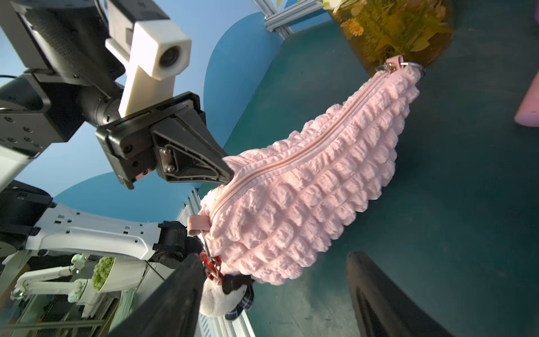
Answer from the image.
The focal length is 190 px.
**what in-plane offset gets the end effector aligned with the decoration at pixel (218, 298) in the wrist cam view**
Left by 61 mm, down by 146 mm.

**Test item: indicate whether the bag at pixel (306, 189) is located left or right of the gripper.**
Right.

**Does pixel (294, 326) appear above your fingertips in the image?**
No.

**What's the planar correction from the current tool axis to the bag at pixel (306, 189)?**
Right by 36 mm, down by 25 mm.

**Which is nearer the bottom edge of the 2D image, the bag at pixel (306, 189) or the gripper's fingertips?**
The gripper's fingertips.

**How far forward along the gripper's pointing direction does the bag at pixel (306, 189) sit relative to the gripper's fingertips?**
98 mm.

